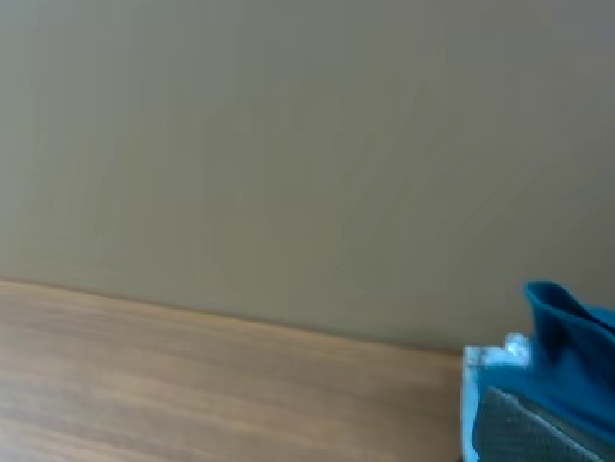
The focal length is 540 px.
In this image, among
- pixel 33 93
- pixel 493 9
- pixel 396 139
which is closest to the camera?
pixel 493 9

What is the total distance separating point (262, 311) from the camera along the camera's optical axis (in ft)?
2.087

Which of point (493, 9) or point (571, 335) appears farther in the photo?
point (493, 9)

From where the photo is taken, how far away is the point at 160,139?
22.26 inches

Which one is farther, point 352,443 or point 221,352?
point 221,352

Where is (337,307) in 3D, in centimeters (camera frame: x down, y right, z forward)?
(8.6, 3.1, 61.7)

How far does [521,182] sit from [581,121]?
0.229 ft

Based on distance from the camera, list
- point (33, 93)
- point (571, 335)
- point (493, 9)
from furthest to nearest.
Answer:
point (33, 93)
point (493, 9)
point (571, 335)

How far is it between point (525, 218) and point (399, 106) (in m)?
0.161

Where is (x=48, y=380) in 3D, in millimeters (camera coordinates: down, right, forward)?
(150, -259, 508)

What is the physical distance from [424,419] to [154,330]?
30.5 centimetres

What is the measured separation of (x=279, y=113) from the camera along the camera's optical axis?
532 millimetres

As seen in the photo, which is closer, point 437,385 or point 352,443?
point 352,443

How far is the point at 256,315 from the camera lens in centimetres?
64.1

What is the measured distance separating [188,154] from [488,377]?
354 millimetres

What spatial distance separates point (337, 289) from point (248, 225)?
4.80 inches

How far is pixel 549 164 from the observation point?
514mm

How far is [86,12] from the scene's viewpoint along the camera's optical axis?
20.37 inches

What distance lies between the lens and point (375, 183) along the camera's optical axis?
1.798 feet

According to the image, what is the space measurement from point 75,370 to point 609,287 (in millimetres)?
533

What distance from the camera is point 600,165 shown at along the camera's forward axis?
19.98 inches

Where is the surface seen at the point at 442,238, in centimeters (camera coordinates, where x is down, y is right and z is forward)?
(0.7, 13.3, 56.1)

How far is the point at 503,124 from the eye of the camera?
0.505 metres
